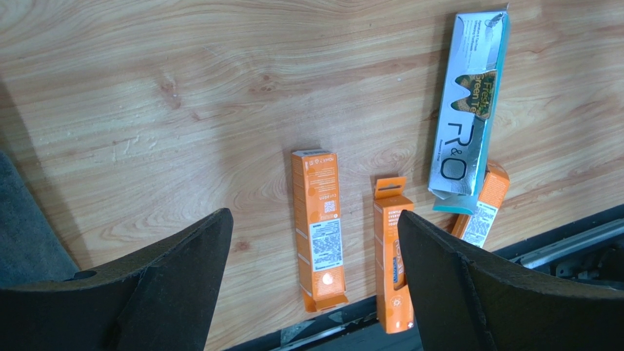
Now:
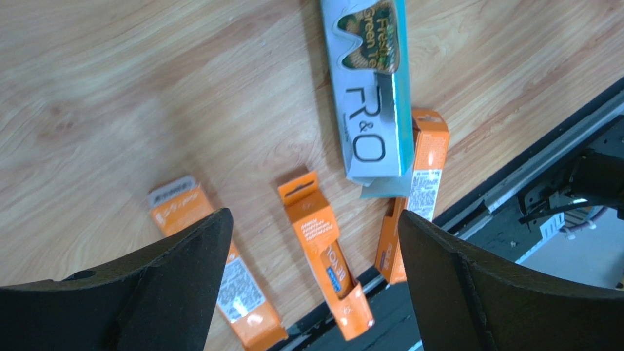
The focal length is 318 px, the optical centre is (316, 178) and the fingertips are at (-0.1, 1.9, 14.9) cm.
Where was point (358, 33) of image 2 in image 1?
[468, 88]
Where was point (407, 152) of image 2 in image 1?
[479, 181]
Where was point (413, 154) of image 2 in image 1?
[481, 187]
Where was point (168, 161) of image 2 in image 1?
[313, 134]
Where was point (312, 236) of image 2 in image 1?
[394, 223]
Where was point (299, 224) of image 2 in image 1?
[387, 210]
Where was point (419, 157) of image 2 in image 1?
[484, 192]
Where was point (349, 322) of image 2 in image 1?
[396, 315]
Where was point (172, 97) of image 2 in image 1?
[334, 93]
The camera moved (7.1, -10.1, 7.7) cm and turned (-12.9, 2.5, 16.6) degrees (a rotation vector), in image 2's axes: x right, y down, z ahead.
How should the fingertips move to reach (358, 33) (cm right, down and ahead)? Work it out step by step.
In image 1: (468, 88)
Lens distortion: small
Corrected for the turn = (468, 88) rotated by (12.9, -2.5, -16.6) degrees = (422, -36)
Shift in y = -36 - 33 = -69 px
Pixels from centre = -36 - 178 = -214 px
Depth = (focal length × move down - pixels from centre × move ahead) / shift = (318 × (-10.1) - (-214) × 7.7) / (-69) = (-3211.8 - (-1647.8)) / (-69) = -1564 / (-69) = 22.7 cm
Right of the camera = (x - centre x) × depth / focal length = (358 - 316) × 22.7 / 318 = 3.0 cm
Down from the camera = (y - centre y) × depth / focal length = (33 - 178) × 22.7 / 318 = -10.4 cm
Offset = (right, down, depth) - fingertips = (3.0, -10.4, 22.7) - (-0.1, 1.9, 14.9) = (3.1, -12.3, 7.8) cm
Would closing now pinch that exact spot? no
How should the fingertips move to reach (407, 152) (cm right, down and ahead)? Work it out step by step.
In image 1: (479, 181)
Lens distortion: small
Corrected for the turn = (479, 181) rotated by (12.9, -2.5, -16.6) degrees = (452, 64)
Shift in y = 64 - 152 = -88 px
Pixels from centre = 64 - 178 = -114 px
Depth = (focal length × move down - pixels from centre × move ahead) / shift = (318 × (-10.1) - (-114) × 7.7) / (-88) = (-3211.8 - (-877.8)) / (-88) = -2334 / (-88) = 26.5 cm
Right of the camera = (x - centre x) × depth / focal length = (407 - 316) × 26.5 / 318 = 7.6 cm
Down from the camera = (y - centre y) × depth / focal length = (152 - 178) × 26.5 / 318 = -2.2 cm
Offset = (right, down, depth) - fingertips = (7.6, -2.2, 26.5) - (-0.1, 1.9, 14.9) = (7.7, -4.1, 11.6) cm
Would closing now pinch that exact spot? no
